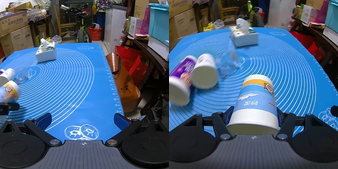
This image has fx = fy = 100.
Query: What is the distance between the camera and the tissue box located at [243, 35] (inches)? Format: JSON
Result: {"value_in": 12.3}
Query: Which one's nearer, the purple cup located at [178, 79] or the white cup located at [204, 72]? Format: JSON
Result: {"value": "purple cup"}
Query: At what distance from the camera does the blue mat located at [286, 72] appear (inches)? Format: JSON
Result: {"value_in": 10.5}
Query: does the spot at pixel [326, 56] sit closer to the lens than the spot at pixel [322, 76] does
Format: JSON
Result: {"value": false}
Query: What is the depth value of the spot at pixel [249, 81] (inches)? Format: JSON
Result: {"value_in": 5.2}
